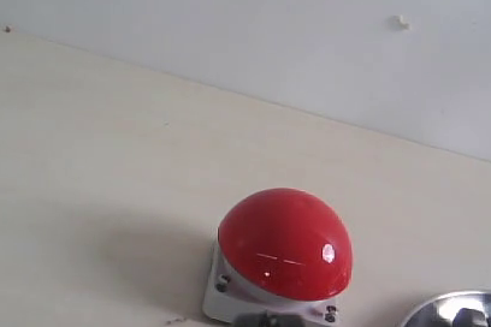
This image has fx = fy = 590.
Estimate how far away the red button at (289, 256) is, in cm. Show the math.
Actual size ~ 8.8 cm
Opposite edges: (214, 253), (353, 260)
Size in the image = sqrt((353 - 214)**2 + (260 - 253)**2) = 139 px
Depth = focal length * actual size / size in the image = 590 * 8.8 / 139 = 37.4 cm
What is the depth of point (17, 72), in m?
0.572
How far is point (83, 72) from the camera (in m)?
0.613
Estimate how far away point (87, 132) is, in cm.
52.1
